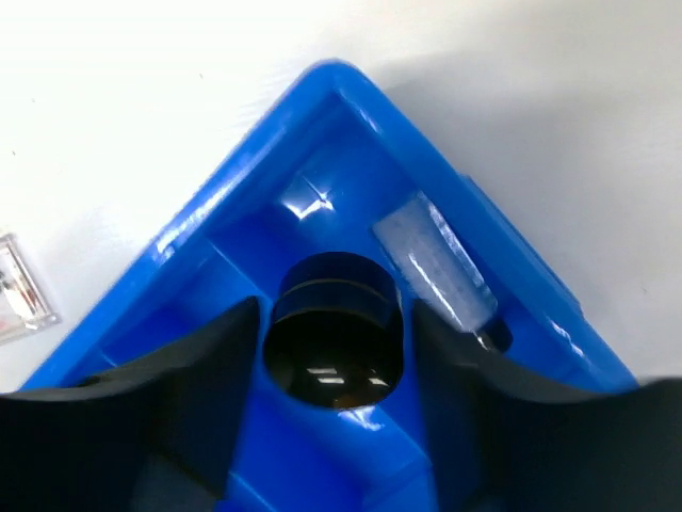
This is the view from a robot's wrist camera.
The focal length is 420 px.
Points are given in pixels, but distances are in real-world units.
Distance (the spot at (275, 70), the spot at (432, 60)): 3.1 inches
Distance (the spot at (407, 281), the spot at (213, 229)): 3.6 inches
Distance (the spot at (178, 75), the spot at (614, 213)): 9.4 inches
